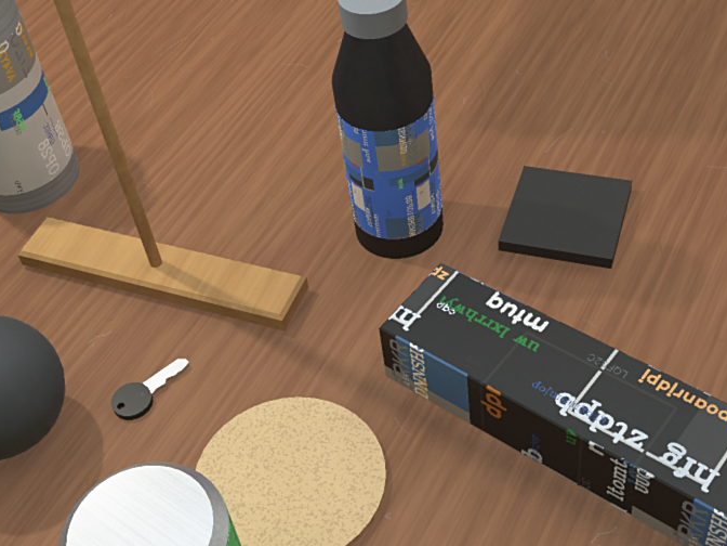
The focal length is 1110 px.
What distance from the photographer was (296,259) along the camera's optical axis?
58.8 cm

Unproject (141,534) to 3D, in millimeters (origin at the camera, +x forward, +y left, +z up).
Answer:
(332, 67, -78)

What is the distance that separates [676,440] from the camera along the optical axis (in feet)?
1.467

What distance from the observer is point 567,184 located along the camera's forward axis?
593 mm

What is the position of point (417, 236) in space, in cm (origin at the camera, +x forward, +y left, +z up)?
(57.1, -2.7, 1.9)

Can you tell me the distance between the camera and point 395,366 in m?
0.517

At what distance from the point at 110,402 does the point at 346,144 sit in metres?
0.169

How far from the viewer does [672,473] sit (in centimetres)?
43.7

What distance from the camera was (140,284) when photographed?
1.881 ft

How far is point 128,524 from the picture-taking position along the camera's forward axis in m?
0.335

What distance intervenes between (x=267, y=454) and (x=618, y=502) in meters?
0.154

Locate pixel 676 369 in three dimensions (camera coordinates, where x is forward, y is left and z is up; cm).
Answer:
(51.5, -14.3, -4.4)

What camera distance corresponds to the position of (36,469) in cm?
51.5

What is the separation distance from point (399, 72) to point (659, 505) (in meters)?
0.215

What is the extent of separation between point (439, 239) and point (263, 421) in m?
0.141

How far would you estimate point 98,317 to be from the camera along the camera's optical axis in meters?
0.575
